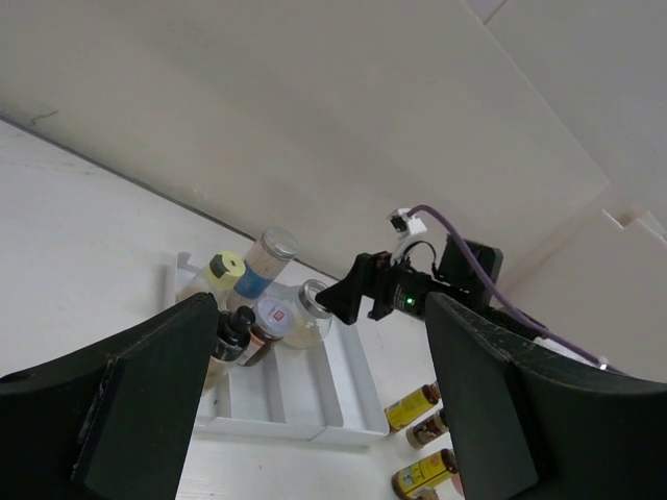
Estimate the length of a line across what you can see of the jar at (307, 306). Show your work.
Real size ≈ 11.5 cm
Edges: (307, 280), (308, 347)
Size in the image = sqrt((308 - 307)^2 + (347 - 280)^2) = 67 px
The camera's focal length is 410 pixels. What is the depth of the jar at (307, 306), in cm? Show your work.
Distance = focal length * real size / size in the image = 410 * 11.5 / 67 = 70.4 cm
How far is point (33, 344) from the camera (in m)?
0.43
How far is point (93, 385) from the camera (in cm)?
7.1
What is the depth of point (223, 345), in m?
0.46
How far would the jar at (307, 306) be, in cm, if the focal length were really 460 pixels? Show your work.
Distance = focal length * real size / size in the image = 460 * 11.5 / 67 = 79.0 cm
